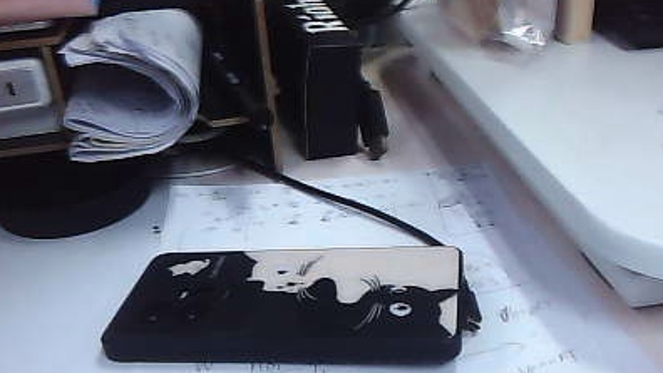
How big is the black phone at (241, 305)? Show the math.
True size ~ 16.5 cm
Opposite edges: (123, 305), (462, 305)
Size in the image = 462 - 123 = 339 px
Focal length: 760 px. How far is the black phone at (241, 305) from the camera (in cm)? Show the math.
Depth = focal length * true size / size in the image = 760 * 16.5 / 339 = 37.0 cm
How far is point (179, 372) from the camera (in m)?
0.347
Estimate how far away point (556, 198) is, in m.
0.374
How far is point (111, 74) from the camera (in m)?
0.465
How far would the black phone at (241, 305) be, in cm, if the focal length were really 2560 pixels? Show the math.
Depth = focal length * true size / size in the image = 2560 * 16.5 / 339 = 124.6 cm
